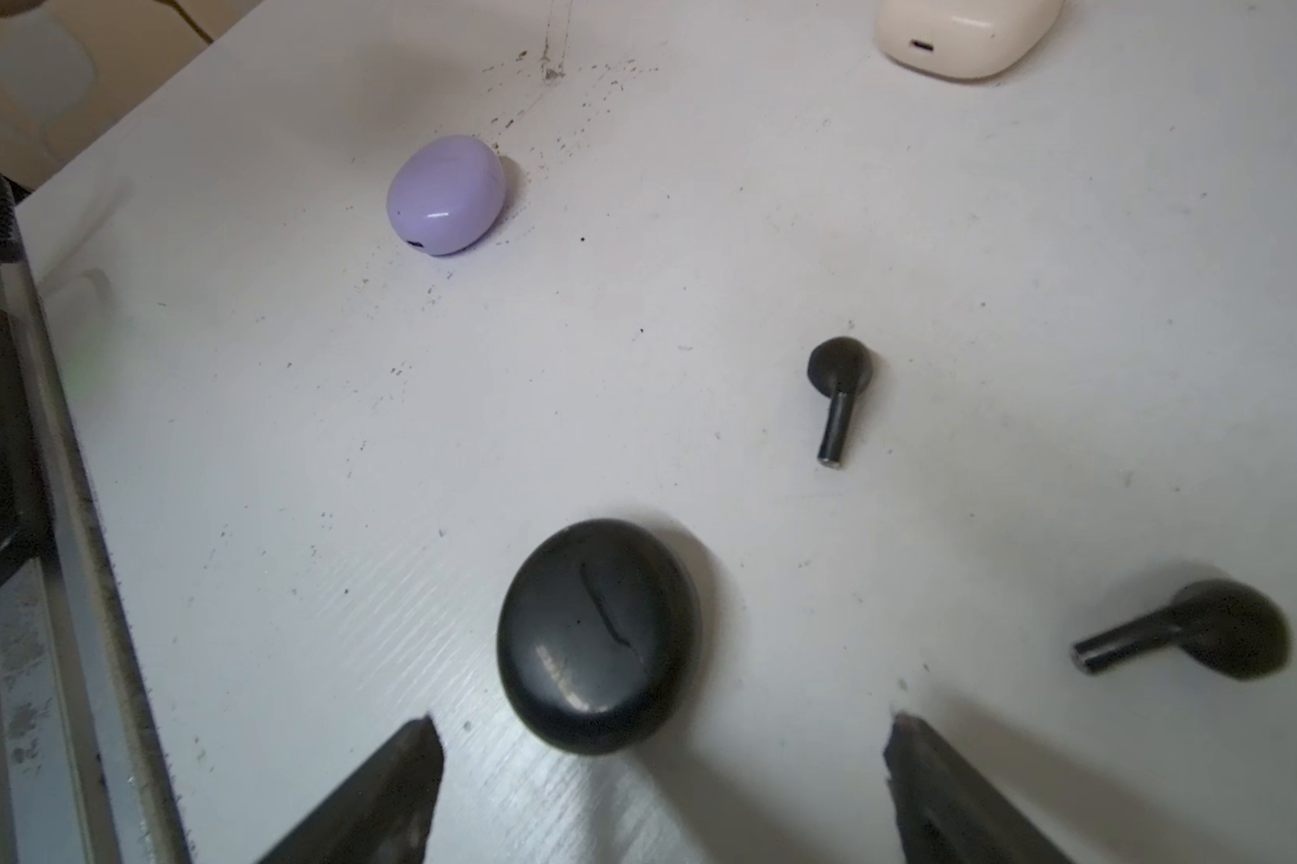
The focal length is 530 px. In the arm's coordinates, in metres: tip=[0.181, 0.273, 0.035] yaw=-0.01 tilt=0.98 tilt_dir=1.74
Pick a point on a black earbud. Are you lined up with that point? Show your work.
Black earbud: pixel (839, 370)
Where the gripper would land if it went straight down: (689, 748)
Gap right in the picture ≈ 0.045 m
Gap up in the picture ≈ 0.080 m
Picture right, in the arm's axes = (cos(yaw), sin(yaw)) = (cos(-0.01), sin(-0.01)) = (1.000, -0.010)
Picture up, in the arm's axes = (-sin(yaw), cos(yaw)) = (0.010, 1.000)
Move = gap right × picture right + gap up × picture up = 0.045 × (1.000, -0.010) + 0.080 × (0.010, 1.000) = (0.046, 0.080) m
Goal = tip + move = (0.181, 0.273) + (0.046, 0.080) = (0.227, 0.353) m
Length of the move = √(0.046² + 0.080²) = 0.092 m
Lined up (within 0.02 m)? 0.092 ≥ 0.02, so no
